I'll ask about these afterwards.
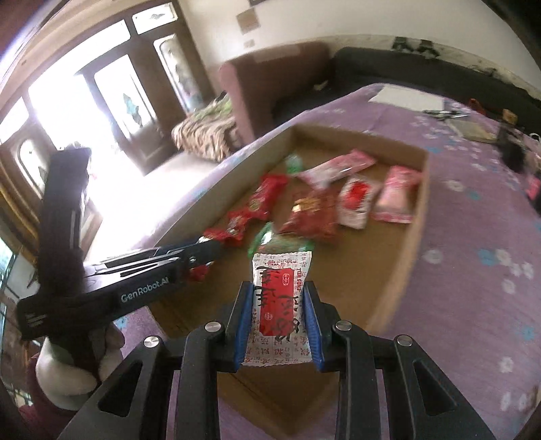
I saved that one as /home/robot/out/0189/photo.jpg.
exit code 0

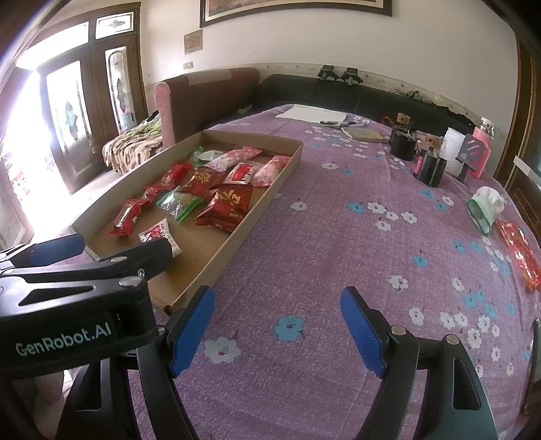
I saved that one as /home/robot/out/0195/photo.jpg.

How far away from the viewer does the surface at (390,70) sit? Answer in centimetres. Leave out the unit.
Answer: 104.7
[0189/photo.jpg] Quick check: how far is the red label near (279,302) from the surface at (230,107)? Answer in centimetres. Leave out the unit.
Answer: 211.3
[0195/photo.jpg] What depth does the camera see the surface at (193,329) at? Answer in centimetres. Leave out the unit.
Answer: 7.7
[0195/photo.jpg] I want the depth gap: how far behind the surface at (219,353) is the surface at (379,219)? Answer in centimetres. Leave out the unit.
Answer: 10.8
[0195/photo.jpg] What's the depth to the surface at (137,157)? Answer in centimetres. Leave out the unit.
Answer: 147.3
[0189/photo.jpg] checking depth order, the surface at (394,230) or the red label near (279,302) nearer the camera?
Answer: red label near (279,302)
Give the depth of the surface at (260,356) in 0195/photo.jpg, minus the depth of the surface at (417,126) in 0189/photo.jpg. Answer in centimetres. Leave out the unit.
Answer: -16.5
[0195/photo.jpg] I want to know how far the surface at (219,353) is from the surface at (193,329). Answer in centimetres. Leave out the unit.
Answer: 6.7
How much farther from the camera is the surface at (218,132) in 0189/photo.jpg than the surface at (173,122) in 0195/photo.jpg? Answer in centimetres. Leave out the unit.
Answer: 38.9
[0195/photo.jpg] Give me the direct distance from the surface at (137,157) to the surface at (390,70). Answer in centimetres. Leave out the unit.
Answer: 223.0
